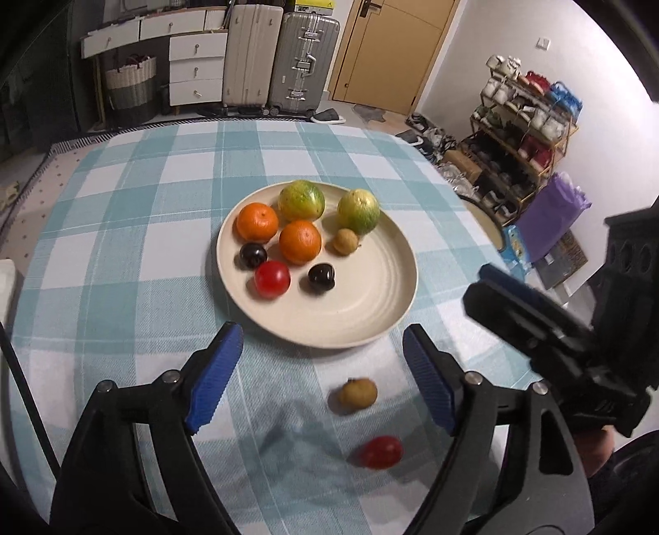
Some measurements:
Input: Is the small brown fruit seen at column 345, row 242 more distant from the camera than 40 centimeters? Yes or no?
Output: No.
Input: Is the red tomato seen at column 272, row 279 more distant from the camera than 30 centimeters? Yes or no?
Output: No.
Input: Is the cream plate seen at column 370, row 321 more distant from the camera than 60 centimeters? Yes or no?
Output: No.
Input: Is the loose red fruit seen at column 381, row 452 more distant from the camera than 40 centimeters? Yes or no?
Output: No.
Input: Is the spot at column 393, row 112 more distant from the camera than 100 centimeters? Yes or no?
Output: Yes.
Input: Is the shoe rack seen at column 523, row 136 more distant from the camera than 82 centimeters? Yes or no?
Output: Yes.
